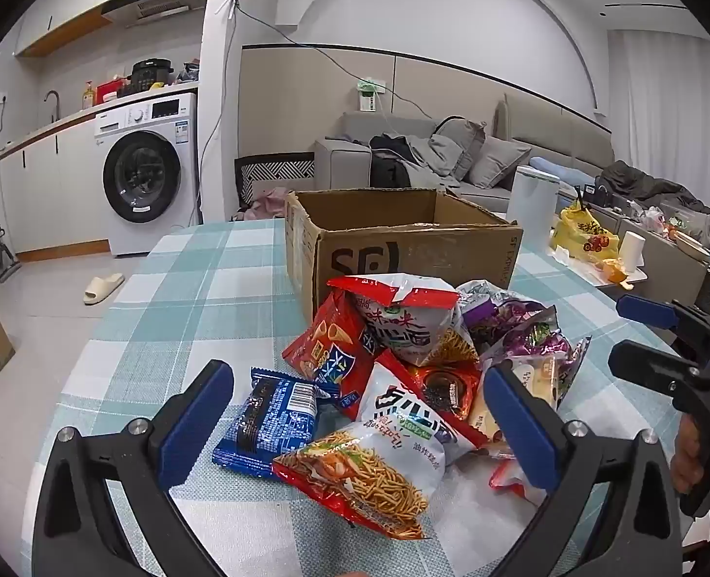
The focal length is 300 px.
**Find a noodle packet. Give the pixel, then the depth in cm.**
column 367, row 477, 14.1 centimeters

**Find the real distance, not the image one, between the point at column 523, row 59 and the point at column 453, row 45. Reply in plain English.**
The distance of the point at column 523, row 59 from the point at column 453, row 45 is about 90.4 centimeters.

